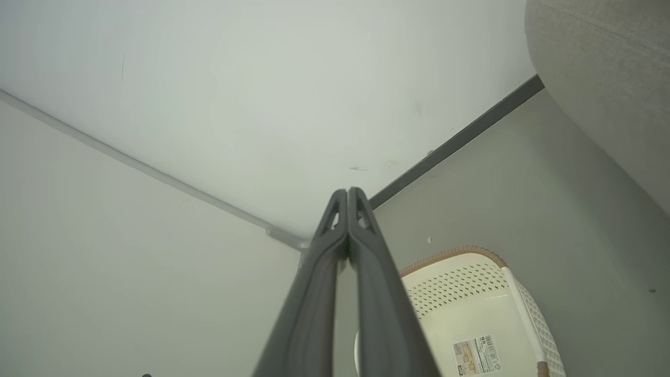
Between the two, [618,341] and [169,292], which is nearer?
[618,341]

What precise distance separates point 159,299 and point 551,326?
86.3 centimetres

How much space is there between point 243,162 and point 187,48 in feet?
1.10

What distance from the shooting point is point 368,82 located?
61.1cm

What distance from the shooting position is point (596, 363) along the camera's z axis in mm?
323

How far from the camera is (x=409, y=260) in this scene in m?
0.68

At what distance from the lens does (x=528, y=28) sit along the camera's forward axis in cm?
33.4

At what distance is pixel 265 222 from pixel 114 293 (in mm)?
492

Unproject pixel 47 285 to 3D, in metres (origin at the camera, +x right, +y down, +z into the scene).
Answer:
(-0.666, 0.227, 0.567)

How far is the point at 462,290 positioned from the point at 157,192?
2.952 feet

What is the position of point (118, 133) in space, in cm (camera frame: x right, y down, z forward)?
(-64.2, -15.8, 75.5)

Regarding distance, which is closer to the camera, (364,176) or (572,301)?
(572,301)

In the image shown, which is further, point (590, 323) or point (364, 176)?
point (364, 176)

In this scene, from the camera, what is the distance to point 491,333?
17.52 inches

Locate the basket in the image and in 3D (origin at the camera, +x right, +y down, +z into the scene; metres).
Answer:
(460, 293), at (0.234, 0.198, 0.481)

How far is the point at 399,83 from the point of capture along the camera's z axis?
23.92 inches

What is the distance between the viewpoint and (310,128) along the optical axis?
0.71 m

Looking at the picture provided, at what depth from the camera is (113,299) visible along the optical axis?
0.63m
